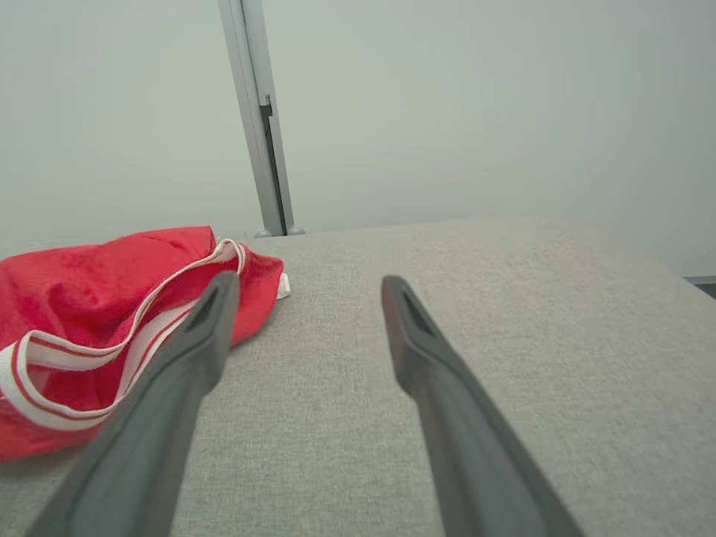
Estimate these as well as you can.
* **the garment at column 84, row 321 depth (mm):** 216
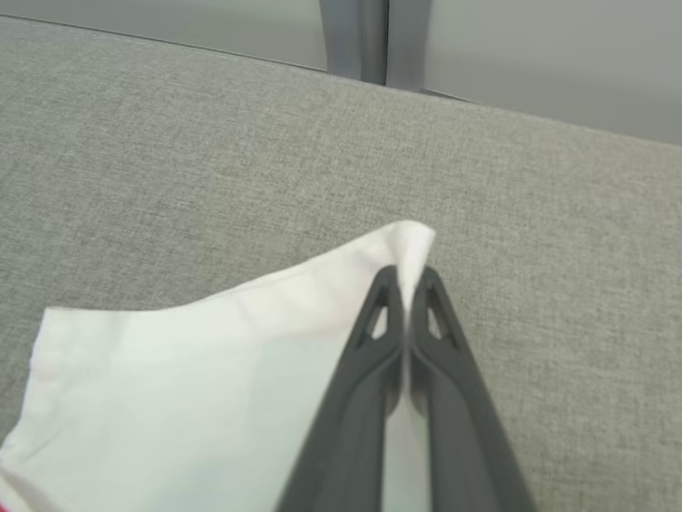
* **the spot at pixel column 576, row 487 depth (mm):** 120
